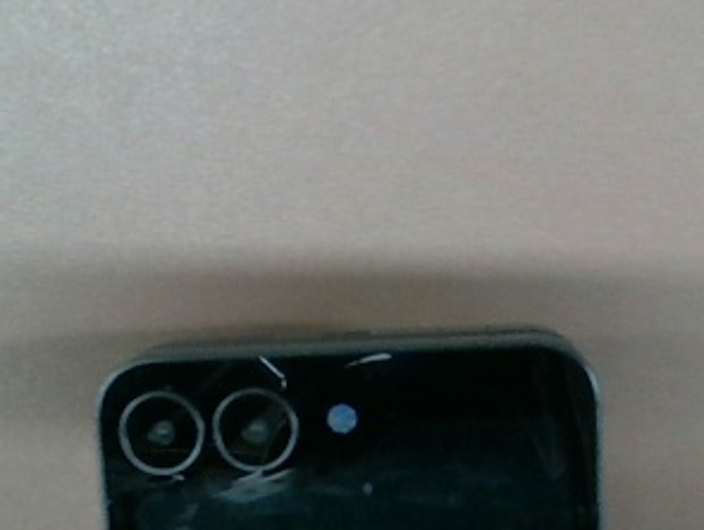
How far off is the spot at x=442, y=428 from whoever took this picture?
The distance from the camera to the spot at x=442, y=428 comes out to 0.130 metres.
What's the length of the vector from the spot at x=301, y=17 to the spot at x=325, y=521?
The real-world distance between the spot at x=301, y=17 and the spot at x=325, y=521 is approximately 0.084 metres.
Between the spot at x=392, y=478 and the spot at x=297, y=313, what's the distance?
Between the spot at x=392, y=478 and the spot at x=297, y=313, the distance is 0.046 metres.
